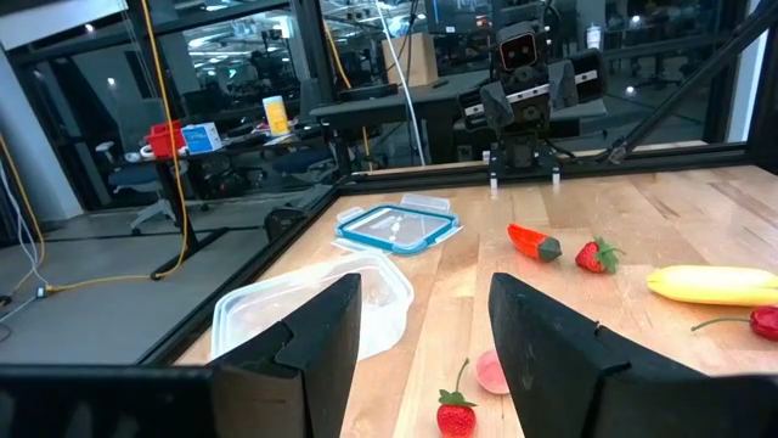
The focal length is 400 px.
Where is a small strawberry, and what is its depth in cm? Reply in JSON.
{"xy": [596, 259], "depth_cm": 40.9}
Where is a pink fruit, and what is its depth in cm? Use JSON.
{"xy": [490, 376], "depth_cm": 29.5}
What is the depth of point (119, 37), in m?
3.56
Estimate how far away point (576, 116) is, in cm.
93.4
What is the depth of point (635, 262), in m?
0.43
